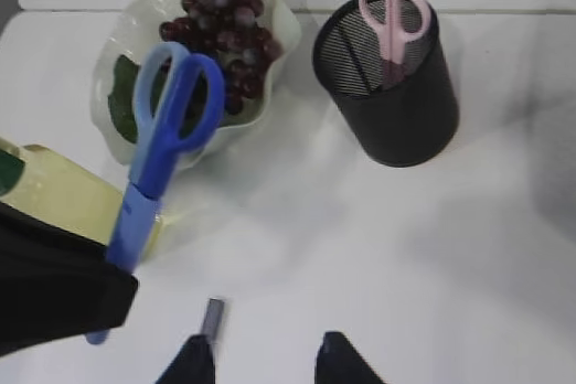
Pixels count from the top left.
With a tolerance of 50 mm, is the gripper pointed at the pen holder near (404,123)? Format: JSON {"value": false}
